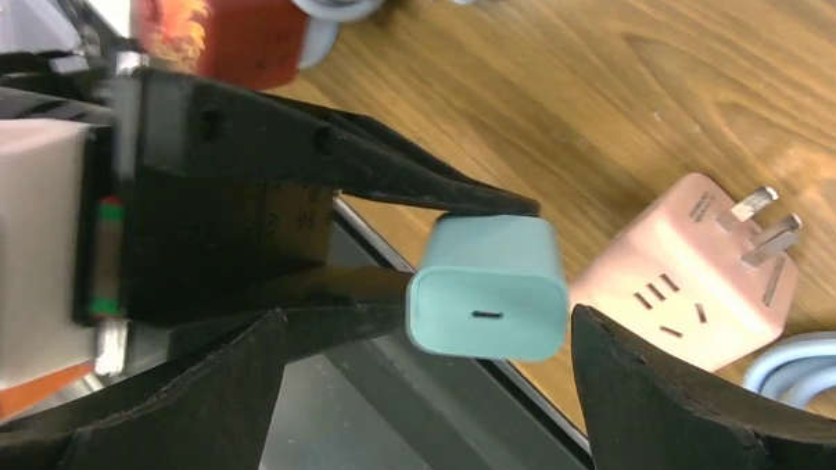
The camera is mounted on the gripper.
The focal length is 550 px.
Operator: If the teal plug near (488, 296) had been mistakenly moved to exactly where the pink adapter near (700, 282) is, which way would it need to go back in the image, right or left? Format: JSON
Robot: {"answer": "left"}
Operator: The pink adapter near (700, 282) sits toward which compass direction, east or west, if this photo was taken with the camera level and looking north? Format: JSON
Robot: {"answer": "east"}
